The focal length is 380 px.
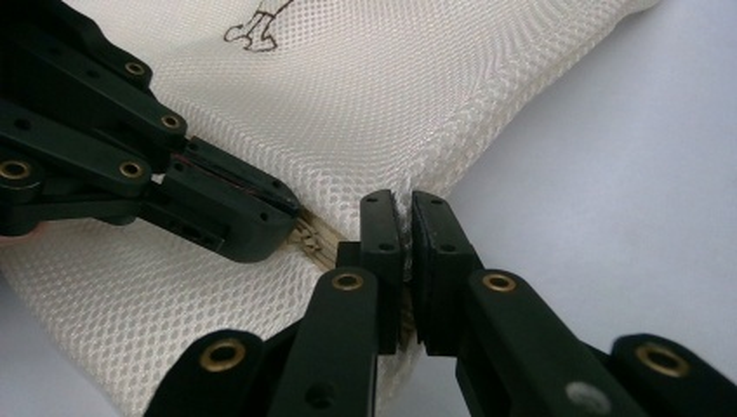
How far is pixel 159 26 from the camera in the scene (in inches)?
10.14

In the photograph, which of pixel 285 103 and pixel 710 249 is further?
pixel 285 103

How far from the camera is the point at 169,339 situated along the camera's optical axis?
11.4cm

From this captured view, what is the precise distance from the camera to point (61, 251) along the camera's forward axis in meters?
0.156

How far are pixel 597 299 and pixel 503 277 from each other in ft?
0.297

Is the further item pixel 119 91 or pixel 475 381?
pixel 119 91

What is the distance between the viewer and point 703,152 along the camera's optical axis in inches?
6.53

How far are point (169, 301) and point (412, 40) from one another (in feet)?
0.564

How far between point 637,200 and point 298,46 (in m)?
0.195

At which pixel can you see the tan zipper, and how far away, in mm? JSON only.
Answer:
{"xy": [305, 235], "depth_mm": 129}

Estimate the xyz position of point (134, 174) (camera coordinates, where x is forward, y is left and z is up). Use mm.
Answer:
(98, 61, 9)

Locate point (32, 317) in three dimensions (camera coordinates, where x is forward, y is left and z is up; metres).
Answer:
(0.148, 0.132, -0.043)

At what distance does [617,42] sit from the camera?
20.7 centimetres

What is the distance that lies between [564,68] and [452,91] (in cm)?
4.9

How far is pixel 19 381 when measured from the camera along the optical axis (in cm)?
14.1

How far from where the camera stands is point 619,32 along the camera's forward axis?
0.212 metres

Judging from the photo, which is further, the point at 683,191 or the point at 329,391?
the point at 683,191

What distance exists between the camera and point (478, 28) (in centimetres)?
19.3
